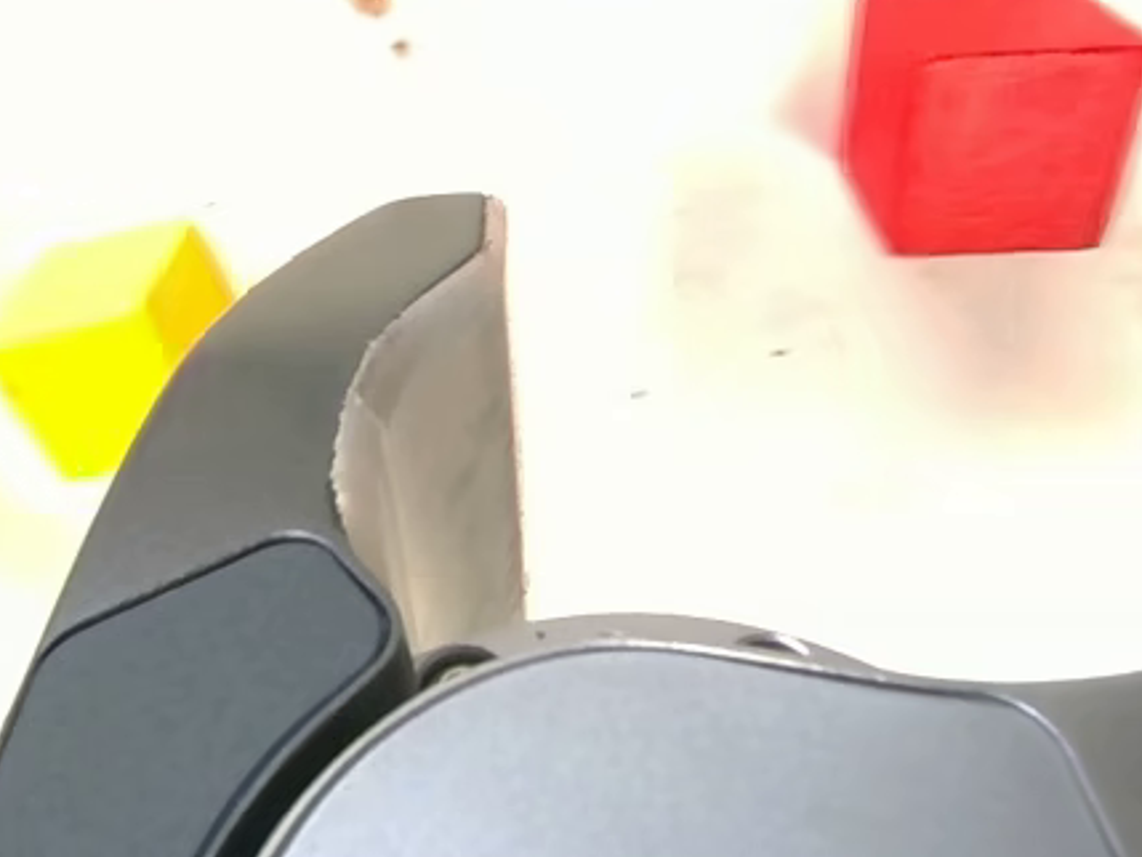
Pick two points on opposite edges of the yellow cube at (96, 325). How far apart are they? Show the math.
True size: about 5.6 cm
Edges: (25, 428), (170, 221)
Apparent size = sqrt((170 - 25)^2 + (428 - 221)^2) = 253 px
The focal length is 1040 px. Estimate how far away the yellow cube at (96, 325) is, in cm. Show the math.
Distance from the camera = focal length * true size / apparent size = 1040 * 5.6 / 253 = 23.0 cm
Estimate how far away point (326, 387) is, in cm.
8.5
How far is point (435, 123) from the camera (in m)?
0.23
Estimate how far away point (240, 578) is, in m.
0.07
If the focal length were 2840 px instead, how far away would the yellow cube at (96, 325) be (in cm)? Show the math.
Distance from the camera = focal length * true size / apparent size = 2840 * 5.6 / 253 = 62.9 cm
